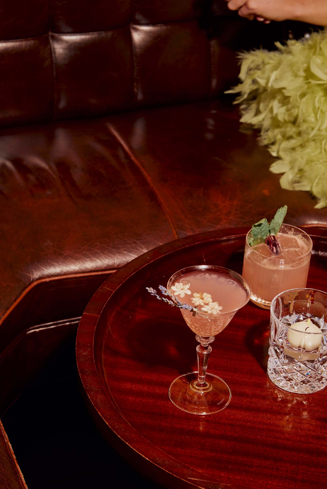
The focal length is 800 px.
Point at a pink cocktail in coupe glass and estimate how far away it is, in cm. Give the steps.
Location: (205, 324)
Opposite edges: (197, 413), (212, 265)
Apparent span = sqrt((212 - 197)^2 + (413 - 265)^2) = 149 px
Physical span ≈ 16.9 cm
Distance = focal length * physical span / apparent span = 800 * 16.9 / 149 = 90.7 cm
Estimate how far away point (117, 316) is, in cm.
101.5
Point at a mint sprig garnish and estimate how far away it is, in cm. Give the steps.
Location: (267, 227)
Opposite edges: (248, 243), (287, 210)
Apparent span = sqrt((287 - 248)^2 + (243 - 210)^2) = 51 px
Physical span ≈ 6.3 cm
Distance = focal length * physical span / apparent span = 800 * 6.3 / 51 = 98.8 cm
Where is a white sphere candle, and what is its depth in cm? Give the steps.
Location: (303, 337)
Opposite edges: (288, 332), (321, 340)
Apparent span = sqrt((321 - 288)^2 + (340 - 332)^2) = 34 px
Physical span ≈ 3.8 cm
Distance = focal length * physical span / apparent span = 800 * 3.8 / 34 = 89.4 cm
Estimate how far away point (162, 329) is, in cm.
100.4
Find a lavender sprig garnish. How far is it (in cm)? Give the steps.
Location: (175, 301)
Opposite edges: (145, 287), (217, 322)
Apparent span = sqrt((217 - 145)^2 + (322 - 287)^2) = 80 px
Physical span ≈ 8.6 cm
Distance = focal length * physical span / apparent span = 800 * 8.6 / 80 = 86.0 cm
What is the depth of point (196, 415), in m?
0.880
